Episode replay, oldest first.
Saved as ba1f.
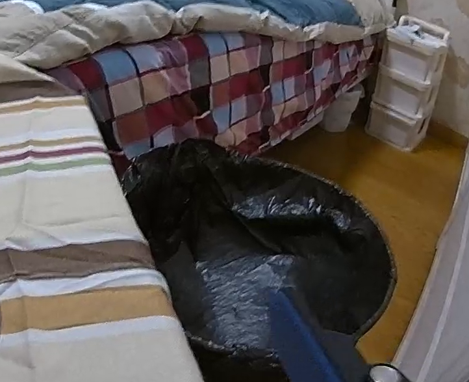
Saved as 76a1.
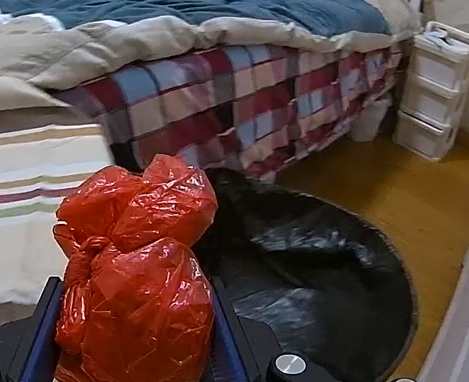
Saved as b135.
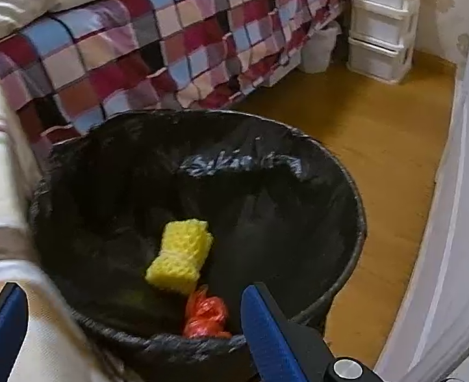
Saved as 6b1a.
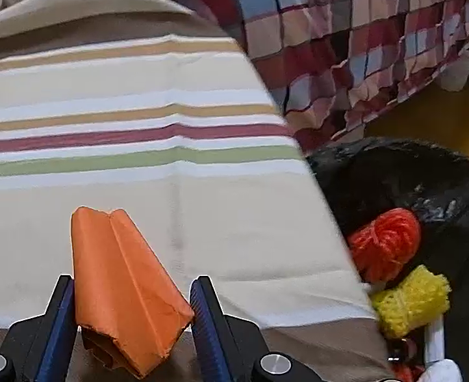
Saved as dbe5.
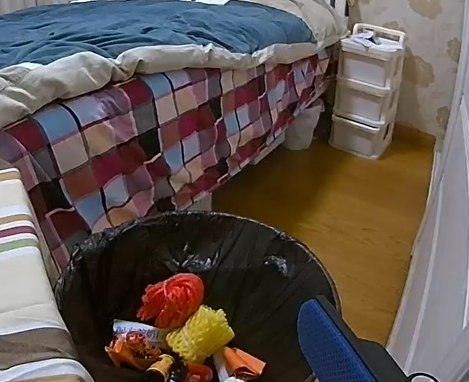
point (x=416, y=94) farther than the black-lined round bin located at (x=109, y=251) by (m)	1.52
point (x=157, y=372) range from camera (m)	0.38
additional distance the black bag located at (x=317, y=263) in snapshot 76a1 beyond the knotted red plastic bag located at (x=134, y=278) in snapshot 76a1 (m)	0.35
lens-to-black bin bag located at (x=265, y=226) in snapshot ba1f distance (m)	0.48
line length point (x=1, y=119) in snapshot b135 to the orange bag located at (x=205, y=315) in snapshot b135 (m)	0.25
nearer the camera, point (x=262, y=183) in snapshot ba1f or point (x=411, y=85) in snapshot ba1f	point (x=262, y=183) in snapshot ba1f
